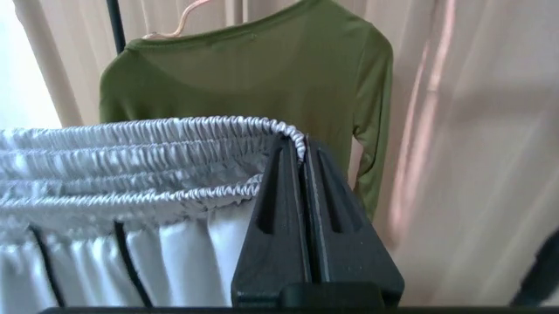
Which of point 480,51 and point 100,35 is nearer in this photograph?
point 480,51

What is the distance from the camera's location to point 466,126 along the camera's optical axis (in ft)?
1.55

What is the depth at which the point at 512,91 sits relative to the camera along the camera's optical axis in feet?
1.37

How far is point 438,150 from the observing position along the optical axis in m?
0.51

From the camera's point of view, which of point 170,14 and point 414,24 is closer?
point 414,24

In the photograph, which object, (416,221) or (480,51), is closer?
(480,51)

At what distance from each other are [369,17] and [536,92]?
26.9cm

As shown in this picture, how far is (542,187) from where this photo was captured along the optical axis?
1.517 feet

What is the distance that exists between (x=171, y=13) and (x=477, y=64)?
57.7 cm

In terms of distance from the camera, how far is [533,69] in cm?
39.4

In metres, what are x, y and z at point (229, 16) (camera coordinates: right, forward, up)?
(-0.095, 0.544, 0.273)

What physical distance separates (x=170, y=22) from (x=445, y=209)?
0.69m

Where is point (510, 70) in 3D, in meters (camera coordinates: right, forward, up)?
(0.340, 0.408, 0.127)

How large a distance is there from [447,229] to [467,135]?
0.21 m

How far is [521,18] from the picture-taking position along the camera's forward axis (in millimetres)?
376

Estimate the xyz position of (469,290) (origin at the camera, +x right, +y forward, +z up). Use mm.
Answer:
(432, 628, -304)

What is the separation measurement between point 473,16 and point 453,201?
331mm

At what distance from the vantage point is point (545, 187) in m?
0.46

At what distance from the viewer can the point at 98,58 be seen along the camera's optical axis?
74.7 cm

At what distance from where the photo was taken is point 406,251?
660 millimetres

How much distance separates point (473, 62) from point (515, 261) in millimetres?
406
